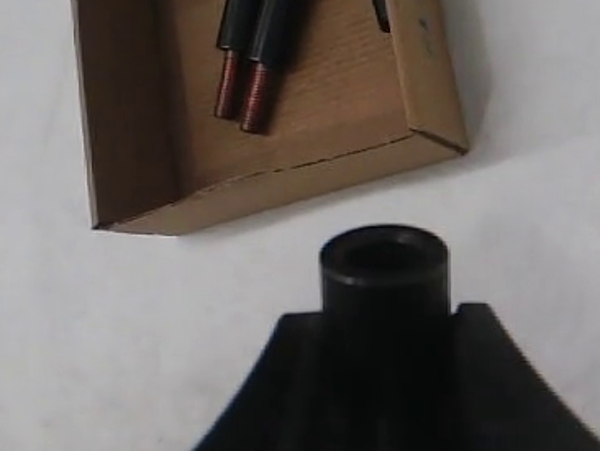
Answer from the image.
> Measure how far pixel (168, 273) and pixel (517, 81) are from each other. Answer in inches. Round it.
Approx. 7 in
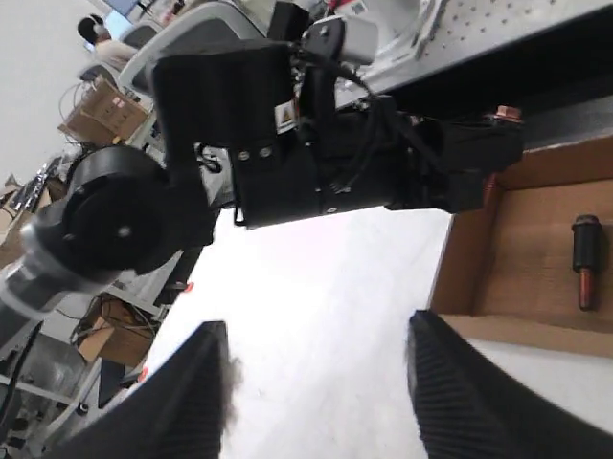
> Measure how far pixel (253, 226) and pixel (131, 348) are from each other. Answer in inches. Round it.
Approx. 92 in
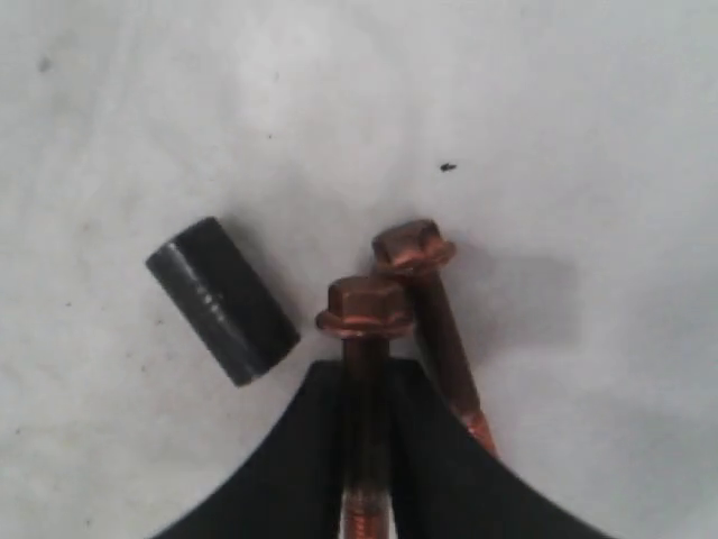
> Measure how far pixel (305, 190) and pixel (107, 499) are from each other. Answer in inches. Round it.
Approx. 3 in
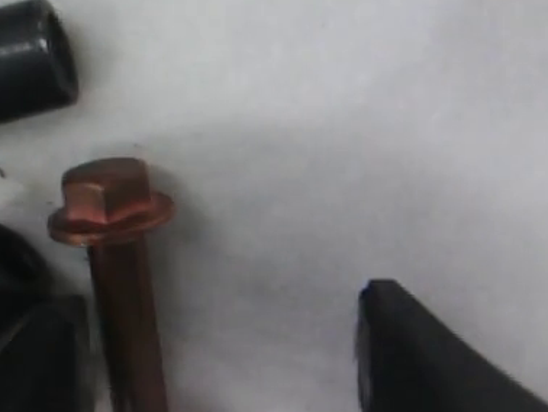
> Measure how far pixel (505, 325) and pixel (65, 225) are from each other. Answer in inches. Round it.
Approx. 3 in
